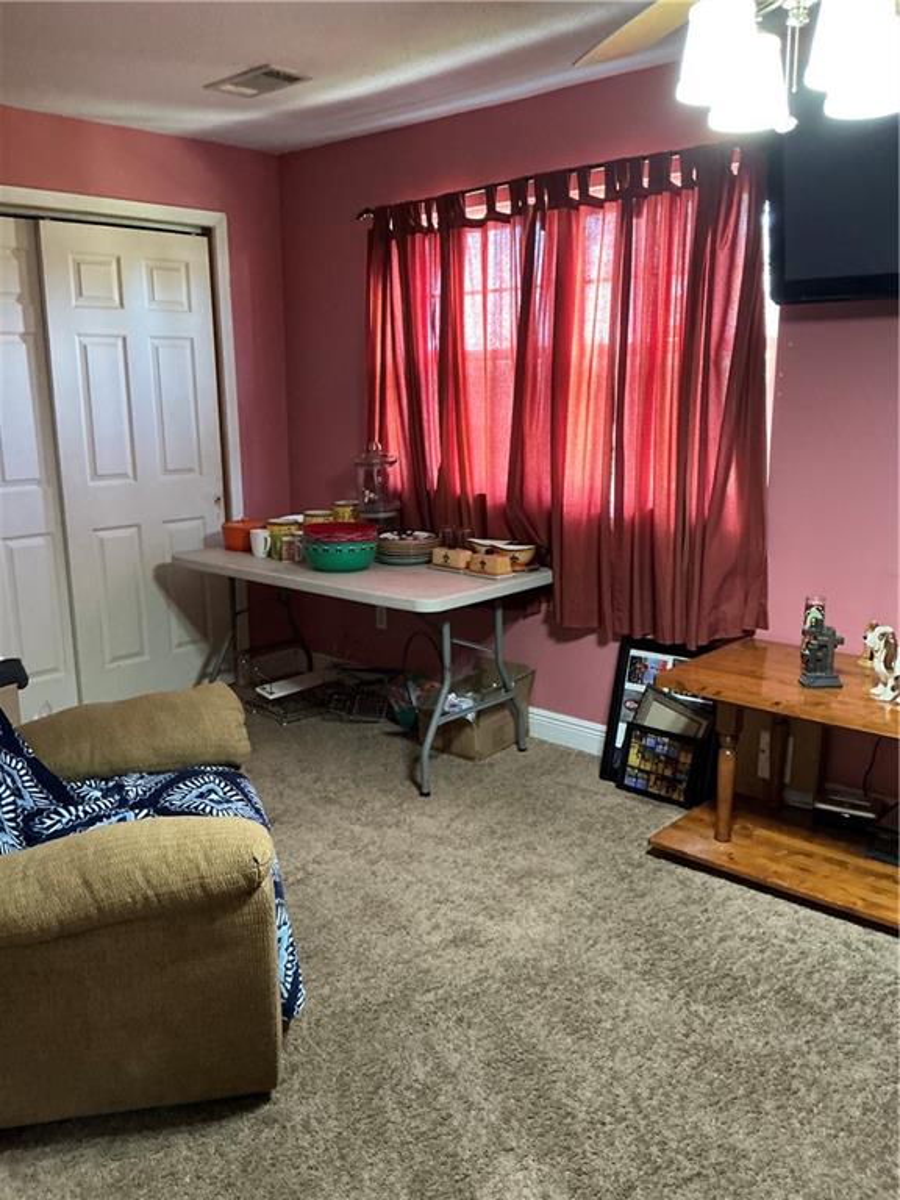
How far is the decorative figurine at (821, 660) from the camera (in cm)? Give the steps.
Edge pixels: (822, 623), (820, 689)
Physical span ≈ 19.4 cm
Apparent span = √((822 - 820)² + (689 - 623)²) = 66 px
Focal length ≈ 970 px
Distance = focal length · physical span / apparent span = 970 · 19.4 / 66 = 285.1 cm
